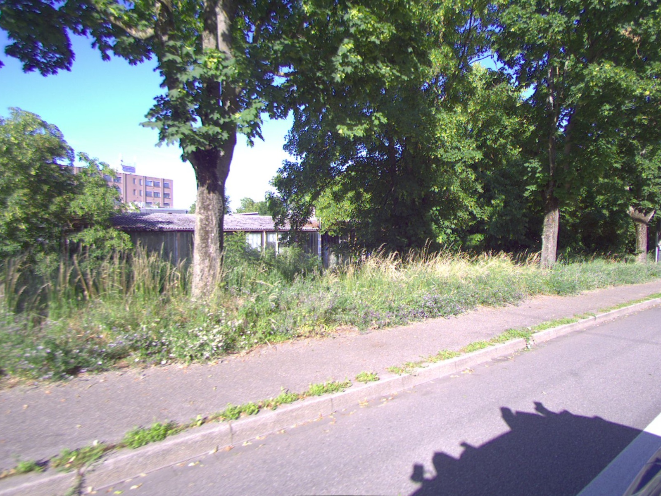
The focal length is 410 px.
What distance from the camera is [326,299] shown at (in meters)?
6.53

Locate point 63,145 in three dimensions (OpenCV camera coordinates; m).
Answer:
(-16.01, -5.91, 25.12)

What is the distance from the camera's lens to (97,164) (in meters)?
23.0

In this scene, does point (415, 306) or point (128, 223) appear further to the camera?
point (128, 223)

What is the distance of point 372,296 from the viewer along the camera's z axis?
8.46 metres

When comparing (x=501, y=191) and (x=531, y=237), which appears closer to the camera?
(x=501, y=191)

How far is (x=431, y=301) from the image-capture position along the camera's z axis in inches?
291

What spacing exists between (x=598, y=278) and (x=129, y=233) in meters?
24.1

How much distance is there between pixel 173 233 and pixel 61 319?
22.9 metres

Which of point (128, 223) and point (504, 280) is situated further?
point (128, 223)

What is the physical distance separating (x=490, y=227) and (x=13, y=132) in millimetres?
24657

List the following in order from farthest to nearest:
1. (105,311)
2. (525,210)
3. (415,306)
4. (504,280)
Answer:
(525,210) → (504,280) → (415,306) → (105,311)

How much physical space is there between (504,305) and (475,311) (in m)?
1.18

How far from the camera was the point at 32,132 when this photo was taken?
79.4 feet

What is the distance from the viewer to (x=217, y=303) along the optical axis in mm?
5838

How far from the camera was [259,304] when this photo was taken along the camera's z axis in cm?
649

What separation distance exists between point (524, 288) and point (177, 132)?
8.76 m

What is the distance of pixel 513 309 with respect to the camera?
8419mm

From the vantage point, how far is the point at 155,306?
580cm

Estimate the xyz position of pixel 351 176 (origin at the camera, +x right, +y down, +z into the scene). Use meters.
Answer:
(0.96, -3.14, 18.57)

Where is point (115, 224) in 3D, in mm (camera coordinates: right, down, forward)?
(-12916, -1360, 25174)

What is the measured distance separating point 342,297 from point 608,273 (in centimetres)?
1173

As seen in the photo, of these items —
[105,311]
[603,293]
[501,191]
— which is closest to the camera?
[105,311]
